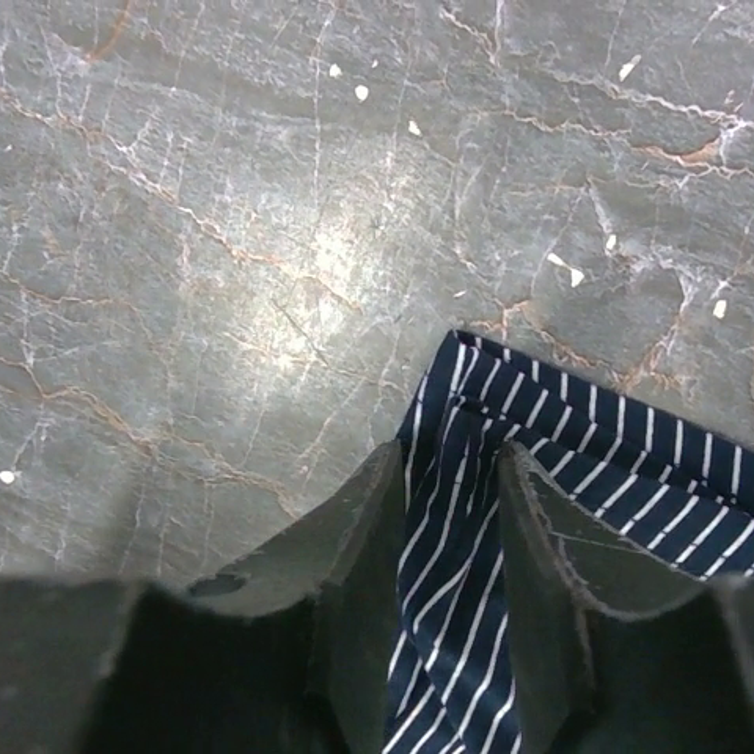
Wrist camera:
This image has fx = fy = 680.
how much to nudge the hand left or right for the striped cloth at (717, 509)
a) 2.3 inches to the left
b) 2.3 inches to the right
Answer:
b) 2.3 inches to the right
Can you tell how far the striped cloth is from the camera?
a) 9.5 inches
b) 2.3 inches
c) 3.7 inches
d) 5.9 inches
Answer:
d) 5.9 inches
